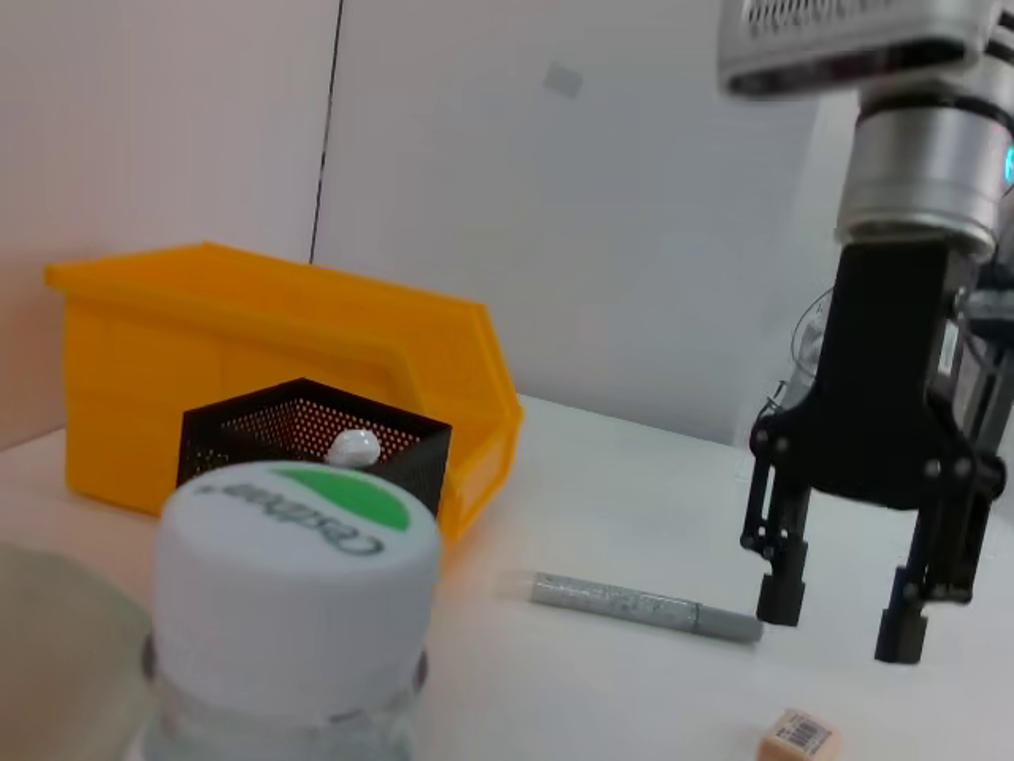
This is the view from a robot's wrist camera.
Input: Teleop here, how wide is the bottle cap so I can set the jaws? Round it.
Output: 0.03m
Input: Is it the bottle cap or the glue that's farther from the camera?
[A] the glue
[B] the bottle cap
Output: [A] the glue
